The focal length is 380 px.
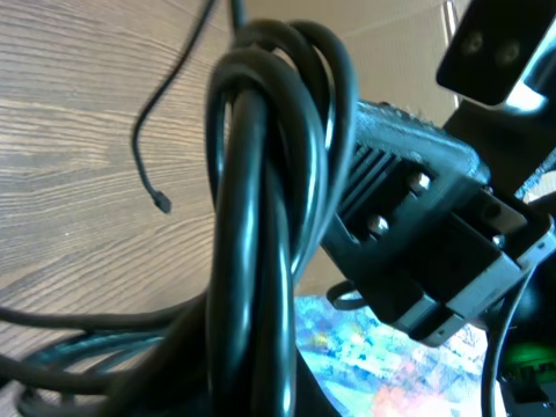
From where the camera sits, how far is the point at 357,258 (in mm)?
144

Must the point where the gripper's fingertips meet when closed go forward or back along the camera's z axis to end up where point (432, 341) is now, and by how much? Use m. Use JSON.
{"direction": "forward", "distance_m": 0.046}

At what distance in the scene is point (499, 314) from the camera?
0.190 metres

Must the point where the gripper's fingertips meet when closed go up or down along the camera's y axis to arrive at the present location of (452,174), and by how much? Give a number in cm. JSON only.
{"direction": "up", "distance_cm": 4.6}

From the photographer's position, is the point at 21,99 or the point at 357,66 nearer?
the point at 21,99

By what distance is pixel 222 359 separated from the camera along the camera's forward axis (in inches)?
2.51

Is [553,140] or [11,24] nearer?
[553,140]

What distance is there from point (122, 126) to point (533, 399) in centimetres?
49.3

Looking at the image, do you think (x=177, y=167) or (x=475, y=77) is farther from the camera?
(x=177, y=167)

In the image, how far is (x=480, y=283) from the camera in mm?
135

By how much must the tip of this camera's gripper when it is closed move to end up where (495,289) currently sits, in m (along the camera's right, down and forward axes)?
(0.083, -0.005, 0.043)

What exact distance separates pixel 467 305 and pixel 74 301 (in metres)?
0.386

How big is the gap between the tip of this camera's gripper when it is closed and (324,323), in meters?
0.943

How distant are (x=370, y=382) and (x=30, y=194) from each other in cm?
89.9

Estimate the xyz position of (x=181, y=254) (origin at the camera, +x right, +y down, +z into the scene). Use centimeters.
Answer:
(-14.6, 6.9, 56.4)

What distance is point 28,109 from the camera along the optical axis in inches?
14.68

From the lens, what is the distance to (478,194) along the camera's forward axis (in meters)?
0.146

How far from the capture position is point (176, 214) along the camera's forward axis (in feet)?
1.856

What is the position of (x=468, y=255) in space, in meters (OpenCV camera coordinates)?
(0.069, 0.017, 0.139)

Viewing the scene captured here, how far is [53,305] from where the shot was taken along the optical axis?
368 millimetres

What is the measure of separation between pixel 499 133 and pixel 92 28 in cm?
49.0

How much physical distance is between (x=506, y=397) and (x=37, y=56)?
19.91 inches

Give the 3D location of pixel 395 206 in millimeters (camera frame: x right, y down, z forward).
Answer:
(42, -1, 137)

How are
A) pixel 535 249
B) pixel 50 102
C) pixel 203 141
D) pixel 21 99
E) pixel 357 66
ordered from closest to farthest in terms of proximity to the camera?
pixel 535 249 < pixel 21 99 < pixel 50 102 < pixel 203 141 < pixel 357 66

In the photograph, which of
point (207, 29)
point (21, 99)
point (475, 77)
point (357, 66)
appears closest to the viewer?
point (475, 77)

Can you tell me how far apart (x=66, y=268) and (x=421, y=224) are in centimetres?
37.4

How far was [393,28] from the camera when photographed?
801 mm
